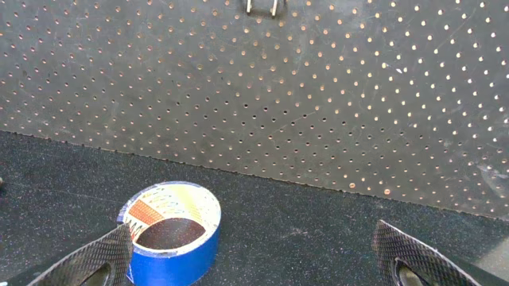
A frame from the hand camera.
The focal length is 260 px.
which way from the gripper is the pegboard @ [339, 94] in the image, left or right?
right

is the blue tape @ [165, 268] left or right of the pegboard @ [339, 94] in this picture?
left

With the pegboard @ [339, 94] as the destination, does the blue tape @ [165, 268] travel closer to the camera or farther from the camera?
farther

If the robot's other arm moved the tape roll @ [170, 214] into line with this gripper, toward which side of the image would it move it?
right

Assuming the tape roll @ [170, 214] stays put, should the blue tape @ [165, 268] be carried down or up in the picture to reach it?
up

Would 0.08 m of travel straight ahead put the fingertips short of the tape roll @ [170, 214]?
Yes.

